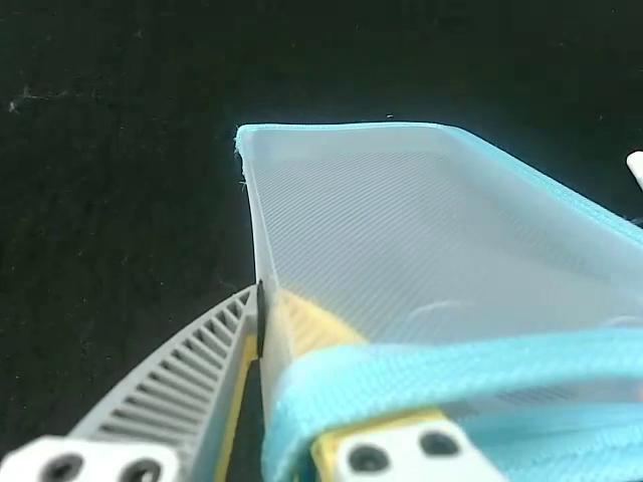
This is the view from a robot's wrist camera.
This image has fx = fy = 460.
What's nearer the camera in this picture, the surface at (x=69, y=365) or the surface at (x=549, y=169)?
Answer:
the surface at (x=69, y=365)
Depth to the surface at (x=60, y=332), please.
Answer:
roughly 238 millimetres
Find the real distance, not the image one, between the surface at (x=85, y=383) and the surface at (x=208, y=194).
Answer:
roughly 118 millimetres
